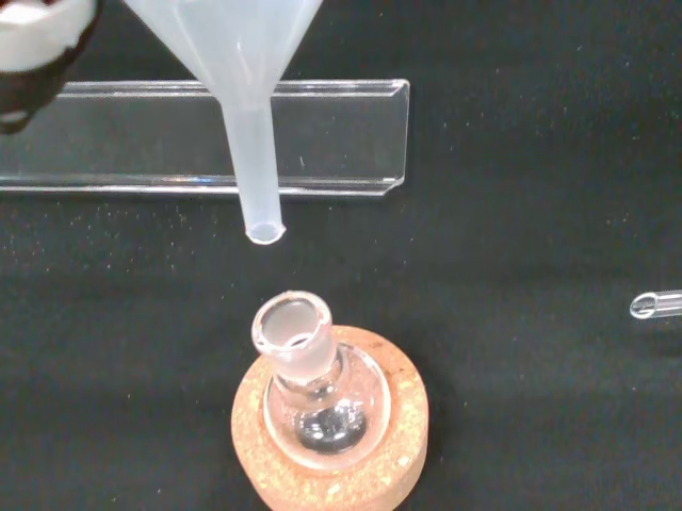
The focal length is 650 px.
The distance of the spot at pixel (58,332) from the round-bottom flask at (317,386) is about 17 cm.
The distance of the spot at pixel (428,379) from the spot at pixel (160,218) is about 18 cm.
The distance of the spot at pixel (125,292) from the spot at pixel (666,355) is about 26 cm.
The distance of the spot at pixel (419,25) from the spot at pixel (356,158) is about 15 cm.
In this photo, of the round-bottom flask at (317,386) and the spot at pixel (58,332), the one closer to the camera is the round-bottom flask at (317,386).
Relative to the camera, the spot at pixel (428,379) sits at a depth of 29 cm.
